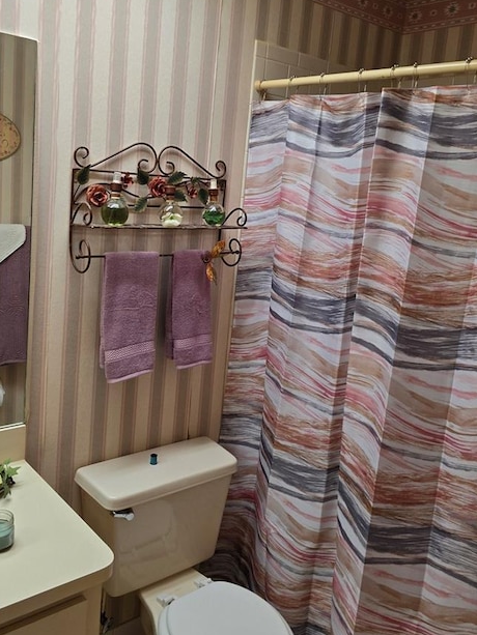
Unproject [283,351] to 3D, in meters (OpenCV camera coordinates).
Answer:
(0.15, 0.11, 2.00)

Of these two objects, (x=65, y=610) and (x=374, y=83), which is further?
(x=374, y=83)

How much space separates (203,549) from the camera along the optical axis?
203 cm

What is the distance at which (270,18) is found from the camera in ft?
6.46

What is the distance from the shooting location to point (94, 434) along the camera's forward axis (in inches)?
74.0

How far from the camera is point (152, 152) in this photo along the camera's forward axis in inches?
70.6

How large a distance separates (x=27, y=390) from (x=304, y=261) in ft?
3.11

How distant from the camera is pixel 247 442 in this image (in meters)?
2.20

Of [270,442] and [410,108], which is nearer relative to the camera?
[410,108]

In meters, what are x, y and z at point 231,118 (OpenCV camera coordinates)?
(-0.02, -0.69, 1.97)

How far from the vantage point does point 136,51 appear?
1.67 metres

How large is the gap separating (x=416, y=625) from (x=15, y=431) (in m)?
1.29

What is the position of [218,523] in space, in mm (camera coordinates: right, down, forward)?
(-72, 710, 2051)

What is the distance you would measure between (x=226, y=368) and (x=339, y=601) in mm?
842

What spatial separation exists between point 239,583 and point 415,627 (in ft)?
2.52

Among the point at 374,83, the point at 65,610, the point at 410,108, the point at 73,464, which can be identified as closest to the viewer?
the point at 65,610

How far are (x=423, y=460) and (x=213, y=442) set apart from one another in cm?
77

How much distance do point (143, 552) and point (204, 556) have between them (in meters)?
0.28

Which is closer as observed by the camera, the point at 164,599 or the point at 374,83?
the point at 164,599

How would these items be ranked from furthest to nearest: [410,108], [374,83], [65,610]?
1. [374,83]
2. [410,108]
3. [65,610]

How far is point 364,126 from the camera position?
1689 millimetres

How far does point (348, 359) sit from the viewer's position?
179cm

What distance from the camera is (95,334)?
5.89ft
